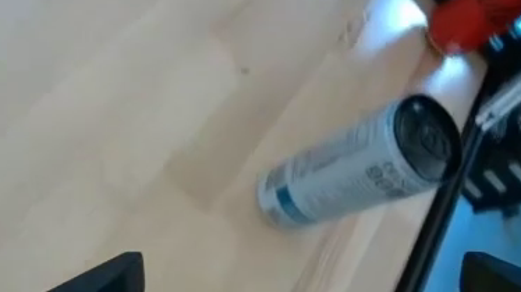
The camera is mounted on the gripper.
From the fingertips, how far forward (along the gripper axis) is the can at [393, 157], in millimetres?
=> Roughly 143 mm
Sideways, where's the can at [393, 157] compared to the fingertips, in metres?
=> Right 0.065 m
